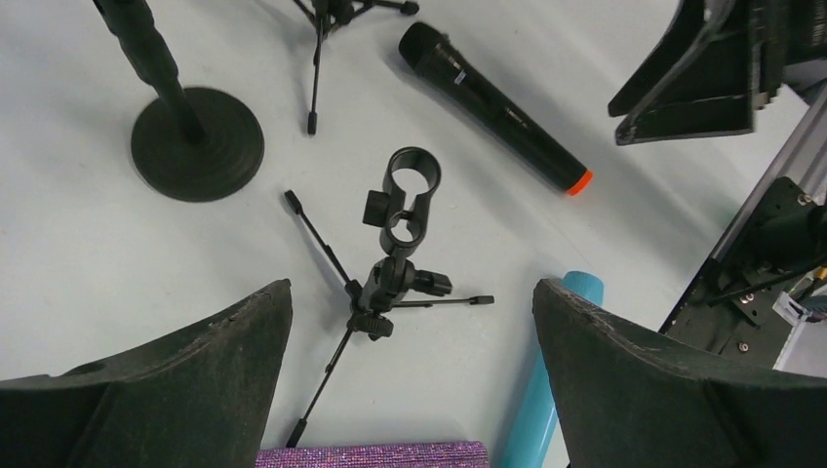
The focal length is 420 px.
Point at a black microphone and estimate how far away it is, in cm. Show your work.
Location: (438, 63)
Endpoints: (406, 32), (578, 192)
Apparent size = sqrt((578 - 406)**2 + (192 - 32)**2) = 235 px
Physical size ~ 23.8 cm
Distance from the camera = focal length * physical size / apparent size = 420 * 23.8 / 235 = 42.5 cm
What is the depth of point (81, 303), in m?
0.331
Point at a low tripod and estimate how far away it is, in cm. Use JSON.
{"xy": [394, 277], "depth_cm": 19.9}
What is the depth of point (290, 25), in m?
0.435
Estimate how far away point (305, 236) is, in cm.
38.3
